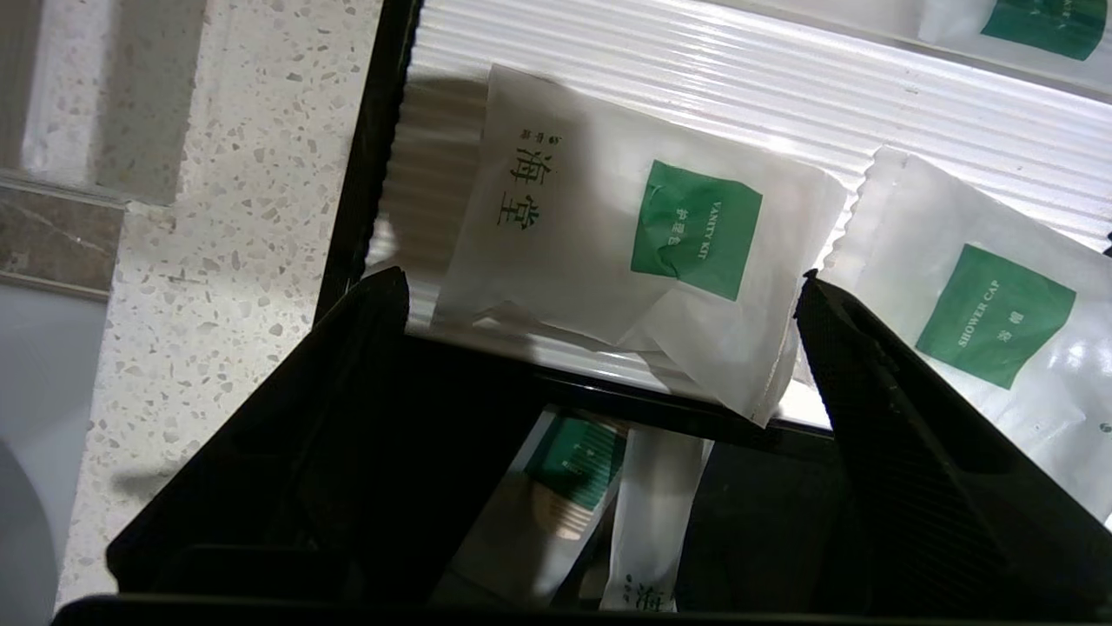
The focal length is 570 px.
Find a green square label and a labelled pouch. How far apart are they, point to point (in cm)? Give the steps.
Green square label: at (1002, 309), depth ≈ 14.9 cm
Labelled pouch: at (646, 229), depth ≈ 15.3 cm
Difference in the image plane ≈ 9.7 cm
Depth difference = 15.3 - 14.9 = 0.4 cm
Distance = √(difference in the image plane² + depth difference²) = √(9.7² + 0.4²) = 9.7 cm
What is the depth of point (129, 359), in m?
0.209
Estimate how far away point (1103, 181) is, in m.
0.162
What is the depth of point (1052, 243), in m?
0.154
